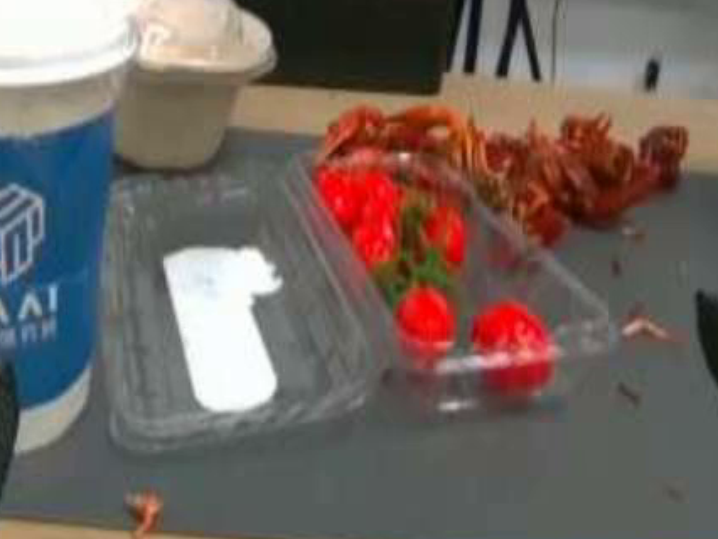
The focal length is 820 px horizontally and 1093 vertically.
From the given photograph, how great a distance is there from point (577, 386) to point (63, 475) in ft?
0.744

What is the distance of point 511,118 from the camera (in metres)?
0.774

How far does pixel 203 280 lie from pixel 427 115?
0.744 feet

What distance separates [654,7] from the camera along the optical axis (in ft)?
9.777

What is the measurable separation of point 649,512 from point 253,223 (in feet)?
0.799

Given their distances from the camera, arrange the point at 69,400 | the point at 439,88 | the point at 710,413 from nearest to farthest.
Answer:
the point at 69,400, the point at 710,413, the point at 439,88

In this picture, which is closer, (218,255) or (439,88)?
(218,255)

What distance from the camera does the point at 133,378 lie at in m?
0.334

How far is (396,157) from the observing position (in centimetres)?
51.4

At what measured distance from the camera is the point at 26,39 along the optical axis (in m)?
0.236

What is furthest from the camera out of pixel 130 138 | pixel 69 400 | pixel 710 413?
pixel 130 138

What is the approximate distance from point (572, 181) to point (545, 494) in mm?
262

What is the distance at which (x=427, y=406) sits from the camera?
0.343 meters

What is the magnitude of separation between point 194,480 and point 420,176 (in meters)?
0.257

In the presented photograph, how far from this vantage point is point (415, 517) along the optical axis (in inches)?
11.54

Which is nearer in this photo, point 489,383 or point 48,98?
point 48,98

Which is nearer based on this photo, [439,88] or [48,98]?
[48,98]

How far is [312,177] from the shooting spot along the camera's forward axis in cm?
47.8

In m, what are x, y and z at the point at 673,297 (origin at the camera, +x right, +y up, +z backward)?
(0.174, -0.012, -0.477)

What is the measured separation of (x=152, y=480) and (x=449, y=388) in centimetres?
12.4

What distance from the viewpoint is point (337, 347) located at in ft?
1.157

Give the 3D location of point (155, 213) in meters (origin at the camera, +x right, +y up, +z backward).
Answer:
(-0.118, 0.024, -0.466)

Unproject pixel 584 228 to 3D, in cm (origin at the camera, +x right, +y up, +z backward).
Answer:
(14.3, 2.0, -54.4)
